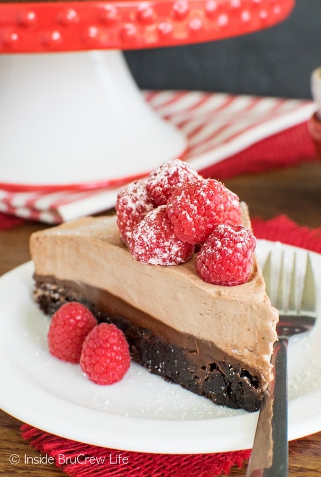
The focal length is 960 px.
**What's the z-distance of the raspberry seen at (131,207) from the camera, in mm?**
338 millimeters

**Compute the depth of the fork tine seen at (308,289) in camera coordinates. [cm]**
36.2 centimeters

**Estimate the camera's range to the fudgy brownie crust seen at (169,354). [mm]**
341 millimeters

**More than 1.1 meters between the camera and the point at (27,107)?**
No

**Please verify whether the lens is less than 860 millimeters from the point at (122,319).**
Yes

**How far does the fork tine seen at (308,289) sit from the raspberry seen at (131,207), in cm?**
7.6 centimeters

